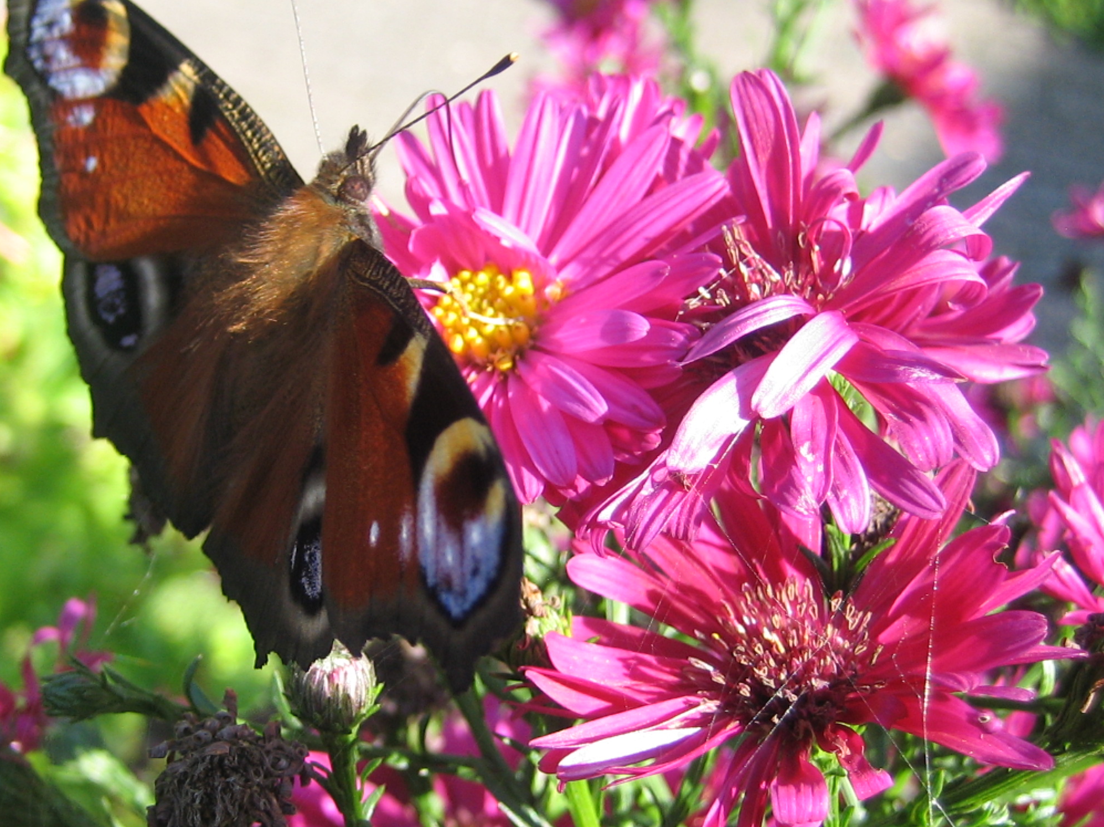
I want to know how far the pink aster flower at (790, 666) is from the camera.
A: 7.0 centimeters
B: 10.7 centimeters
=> B
